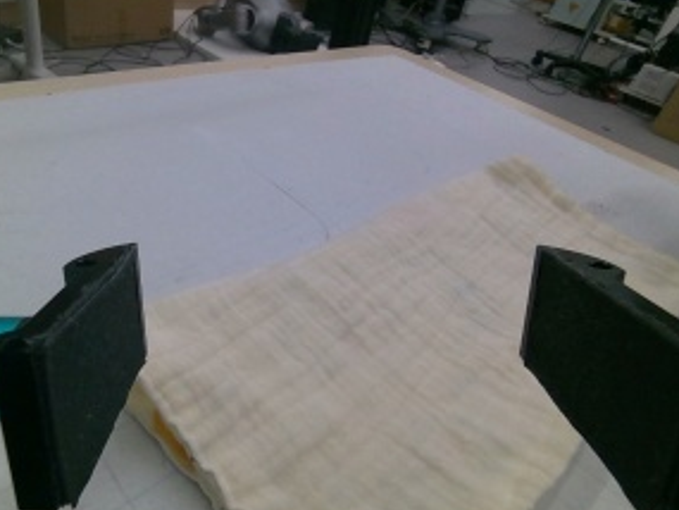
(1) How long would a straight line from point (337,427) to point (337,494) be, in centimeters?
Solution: That's roughly 2.5 cm.
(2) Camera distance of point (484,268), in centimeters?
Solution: Somewhere near 29.5 cm.
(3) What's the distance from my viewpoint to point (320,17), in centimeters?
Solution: Estimated at 298.4 cm.
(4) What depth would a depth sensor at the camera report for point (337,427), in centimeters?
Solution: Roughly 19.0 cm.
